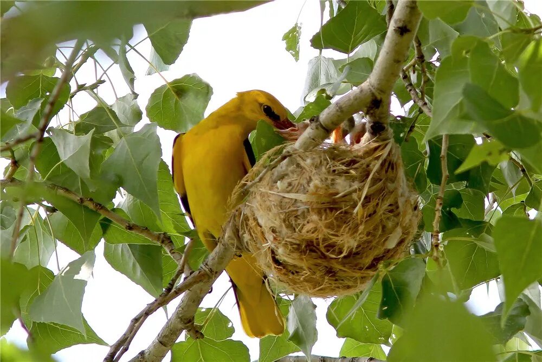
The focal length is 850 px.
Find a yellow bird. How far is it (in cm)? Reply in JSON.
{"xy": [215, 185], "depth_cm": 78.1}
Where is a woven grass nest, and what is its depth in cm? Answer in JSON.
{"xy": [330, 216], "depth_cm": 59.0}
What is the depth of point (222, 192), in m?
0.780
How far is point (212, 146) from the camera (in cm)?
80.0
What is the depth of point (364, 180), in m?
0.601
